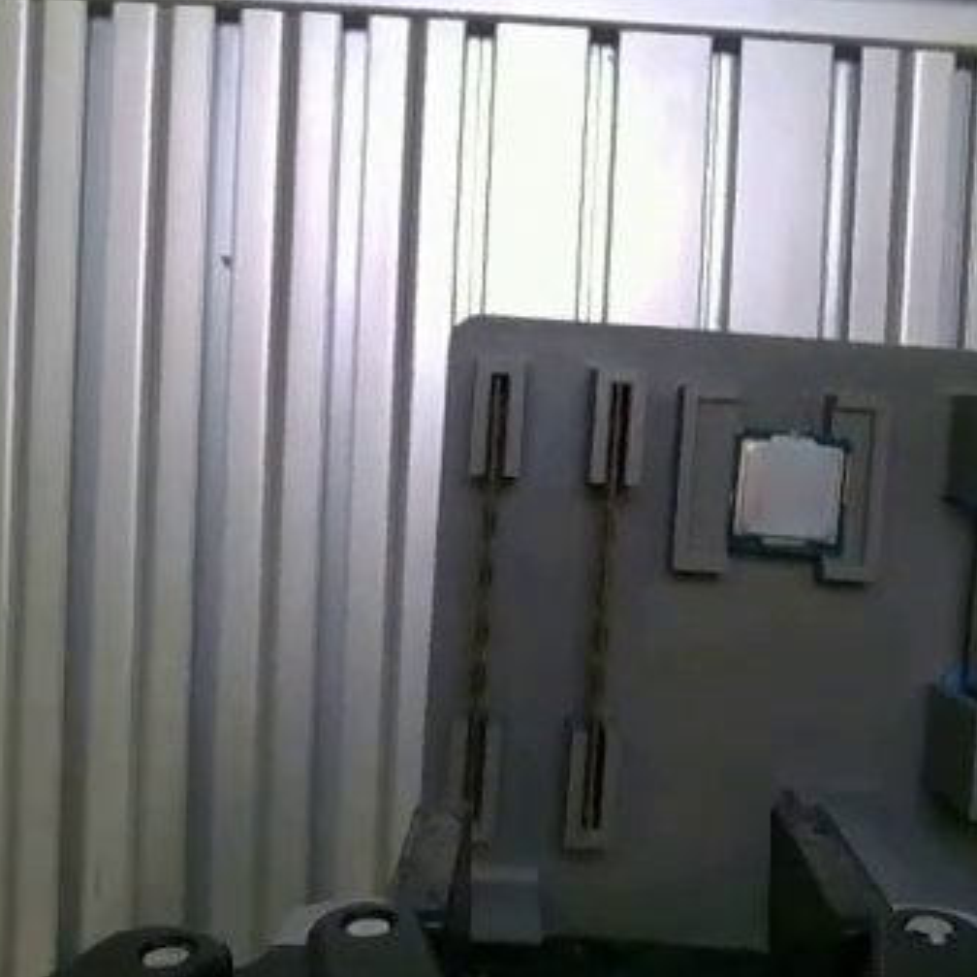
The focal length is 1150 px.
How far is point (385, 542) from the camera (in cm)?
36.5
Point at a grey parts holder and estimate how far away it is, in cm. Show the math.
Location: (760, 670)
Edges: (435, 623), (961, 657)
Size in pixels = sqrt((961 - 435)^2 + (657 - 623)^2) = 527 px
Real size ≈ 16.8 cm
Depth = focal length * real size / size in pixels = 1150 * 16.8 / 527 = 36.7 cm
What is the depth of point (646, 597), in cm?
36.1
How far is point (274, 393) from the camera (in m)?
0.363
